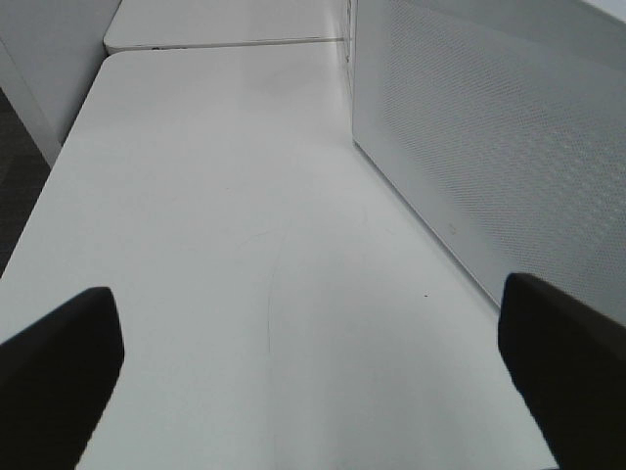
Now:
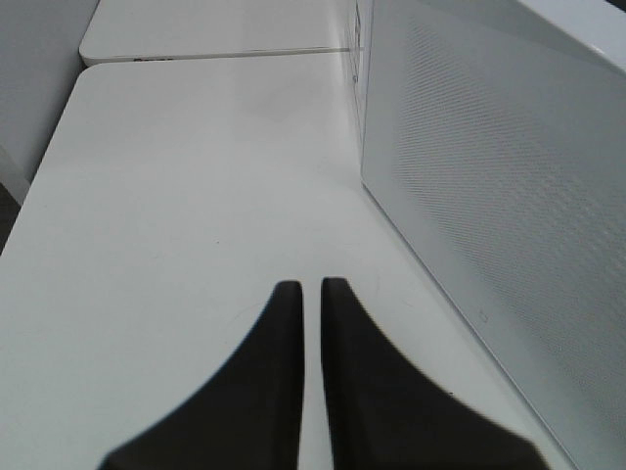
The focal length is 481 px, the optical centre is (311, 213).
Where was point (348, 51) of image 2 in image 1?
[342, 40]
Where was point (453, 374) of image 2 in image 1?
[429, 285]
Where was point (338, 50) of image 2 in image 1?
[334, 40]
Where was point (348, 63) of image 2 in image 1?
[342, 49]
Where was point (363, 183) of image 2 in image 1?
[354, 140]
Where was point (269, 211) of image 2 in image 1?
[271, 165]
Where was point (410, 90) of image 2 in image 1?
[388, 39]
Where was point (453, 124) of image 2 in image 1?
[421, 59]
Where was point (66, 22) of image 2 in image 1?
[93, 14]
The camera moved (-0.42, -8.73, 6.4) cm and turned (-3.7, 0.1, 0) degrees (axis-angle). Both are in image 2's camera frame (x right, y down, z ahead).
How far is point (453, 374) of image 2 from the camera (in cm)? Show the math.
In image 1: (429, 285)
Lens distortion: small
Corrected for the turn = (429, 285) rotated by (3.7, -0.1, 0) degrees = (427, 253)
Shift in y = 253 − 374 = -121 px
Pixels from centre = 253 − 213 = 40 px
Depth = (focal length × move down − pixels from centre × move ahead) ÷ shift = (481 × (-8.73) − 40 × 6.4) ÷ (-121) = (-4199.13 − 256) ÷ (-121) = -4455.13 ÷ (-121) = 36.8 cm
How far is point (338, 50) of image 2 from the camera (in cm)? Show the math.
In image 1: (334, 40)
Lens distortion: small
Corrected for the turn = (334, 40) rotated by (3.7, -0.1, 0) degrees = (334, 4)
Shift in y = 4 − 50 = -46 px
Pixels from centre = 4 − 213 = -209 px
Depth = (focal length × move down − pixels from centre × move ahead) ÷ shift = (481 × (-8.73) − (-209) × 6.4) ÷ (-46) = (-4199.13 − (-1337.6)) ÷ (-46) = -2861.53 ÷ (-46) = 62.2 cm
